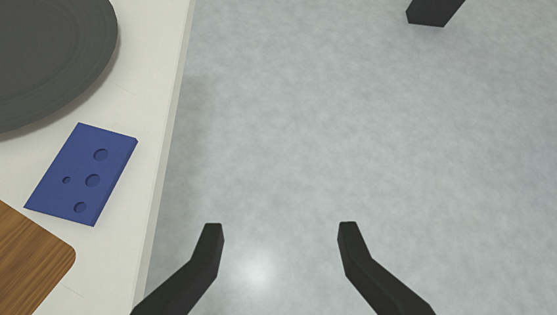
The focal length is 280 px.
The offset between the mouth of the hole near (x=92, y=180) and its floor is 0.004 meters.
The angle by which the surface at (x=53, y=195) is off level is 0 deg.
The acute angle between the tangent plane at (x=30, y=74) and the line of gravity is 90 deg.
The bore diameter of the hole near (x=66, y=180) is 0.007 meters.
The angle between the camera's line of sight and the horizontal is 66 deg.
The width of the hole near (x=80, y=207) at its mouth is 0.010 meters.
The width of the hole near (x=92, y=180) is 0.013 meters.
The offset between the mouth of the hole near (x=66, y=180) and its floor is 0.003 meters.
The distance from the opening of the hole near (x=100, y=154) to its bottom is 0.004 meters.
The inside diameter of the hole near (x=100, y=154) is 0.013 meters.
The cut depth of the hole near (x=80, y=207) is 0.004 meters.
